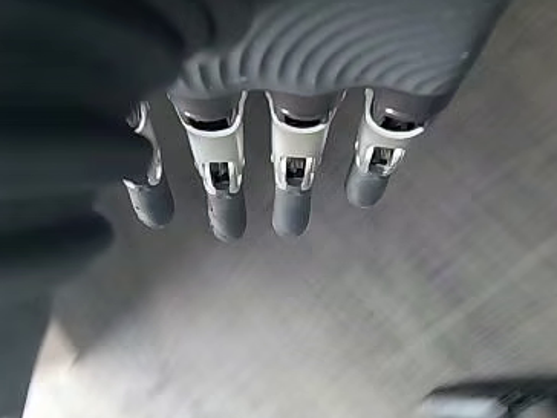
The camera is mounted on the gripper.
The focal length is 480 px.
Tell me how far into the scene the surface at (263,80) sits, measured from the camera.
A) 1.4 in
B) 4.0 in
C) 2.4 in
B) 4.0 in
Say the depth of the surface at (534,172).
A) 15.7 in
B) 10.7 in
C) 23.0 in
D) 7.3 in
C) 23.0 in
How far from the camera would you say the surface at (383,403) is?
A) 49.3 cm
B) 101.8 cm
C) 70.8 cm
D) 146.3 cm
C) 70.8 cm
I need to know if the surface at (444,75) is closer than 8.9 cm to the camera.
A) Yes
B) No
B) No
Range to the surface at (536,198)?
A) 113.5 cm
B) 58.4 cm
B) 58.4 cm
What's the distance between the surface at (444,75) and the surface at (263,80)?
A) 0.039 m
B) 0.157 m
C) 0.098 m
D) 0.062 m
A) 0.039 m
